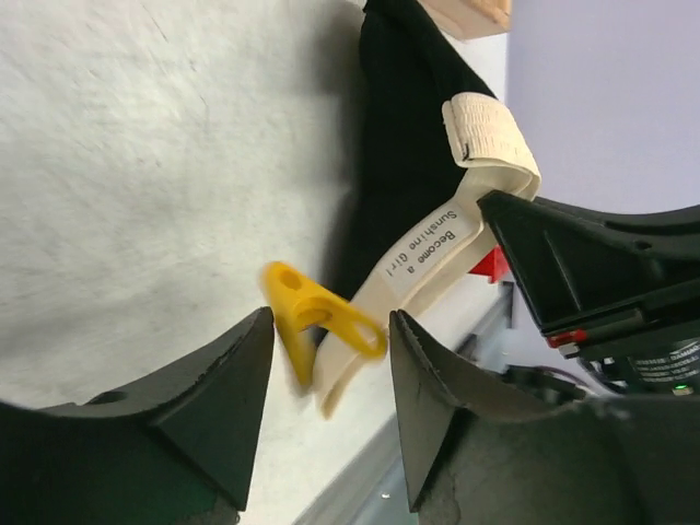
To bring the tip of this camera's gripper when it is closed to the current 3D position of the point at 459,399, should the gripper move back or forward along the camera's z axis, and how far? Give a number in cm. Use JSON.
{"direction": "back", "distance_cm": 7.7}

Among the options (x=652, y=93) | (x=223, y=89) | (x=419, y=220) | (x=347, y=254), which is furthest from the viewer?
(x=652, y=93)

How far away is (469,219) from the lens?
9.59 inches

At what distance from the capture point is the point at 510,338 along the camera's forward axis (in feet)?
2.663

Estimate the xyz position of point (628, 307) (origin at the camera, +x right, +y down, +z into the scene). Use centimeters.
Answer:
(14.2, 2.0, 21.5)

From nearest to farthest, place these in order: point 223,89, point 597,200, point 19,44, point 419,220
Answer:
point 19,44 → point 223,89 → point 419,220 → point 597,200

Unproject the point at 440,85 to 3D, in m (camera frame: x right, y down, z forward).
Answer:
(0.050, -0.097, 0.229)

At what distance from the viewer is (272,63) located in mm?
252

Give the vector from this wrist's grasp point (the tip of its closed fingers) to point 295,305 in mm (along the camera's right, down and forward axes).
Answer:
(-14, -3, 8)

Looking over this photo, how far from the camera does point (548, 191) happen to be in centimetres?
70.4

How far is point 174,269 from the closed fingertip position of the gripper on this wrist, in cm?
10.5

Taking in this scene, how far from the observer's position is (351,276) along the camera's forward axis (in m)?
0.328

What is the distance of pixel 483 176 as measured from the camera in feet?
0.737

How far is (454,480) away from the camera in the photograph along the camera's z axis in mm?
63

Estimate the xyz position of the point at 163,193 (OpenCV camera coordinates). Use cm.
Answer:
(-8.8, -3.6, 20.4)

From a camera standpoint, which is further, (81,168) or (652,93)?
(652,93)

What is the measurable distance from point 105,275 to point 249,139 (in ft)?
0.356

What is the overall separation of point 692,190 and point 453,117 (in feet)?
1.942

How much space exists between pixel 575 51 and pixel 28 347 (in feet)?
2.448

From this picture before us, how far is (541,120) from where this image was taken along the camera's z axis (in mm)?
681

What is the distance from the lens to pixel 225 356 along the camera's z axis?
99 millimetres

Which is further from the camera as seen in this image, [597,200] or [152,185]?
[597,200]

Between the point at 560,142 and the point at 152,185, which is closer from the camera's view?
the point at 152,185

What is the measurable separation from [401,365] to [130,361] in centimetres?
14.3

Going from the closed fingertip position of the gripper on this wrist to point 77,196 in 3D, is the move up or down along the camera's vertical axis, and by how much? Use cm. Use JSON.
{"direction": "up", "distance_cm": 4.6}

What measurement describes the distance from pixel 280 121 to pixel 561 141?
0.569m

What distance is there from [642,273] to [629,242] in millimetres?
18
